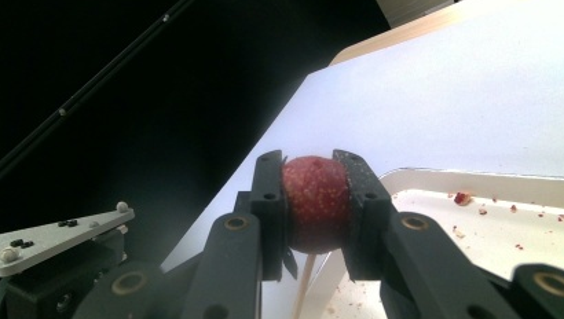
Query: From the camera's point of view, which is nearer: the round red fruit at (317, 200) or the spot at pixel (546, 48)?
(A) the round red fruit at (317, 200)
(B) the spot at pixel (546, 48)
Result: A
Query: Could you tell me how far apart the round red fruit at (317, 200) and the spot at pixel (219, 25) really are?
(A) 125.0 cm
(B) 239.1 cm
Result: A
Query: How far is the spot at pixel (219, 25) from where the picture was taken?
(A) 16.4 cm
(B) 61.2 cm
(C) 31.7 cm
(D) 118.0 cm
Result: D
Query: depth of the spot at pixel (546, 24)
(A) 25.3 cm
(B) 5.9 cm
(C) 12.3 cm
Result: A
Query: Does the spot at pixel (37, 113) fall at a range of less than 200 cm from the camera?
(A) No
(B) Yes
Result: B
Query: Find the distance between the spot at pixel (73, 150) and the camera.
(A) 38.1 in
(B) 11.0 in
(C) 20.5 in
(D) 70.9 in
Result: A
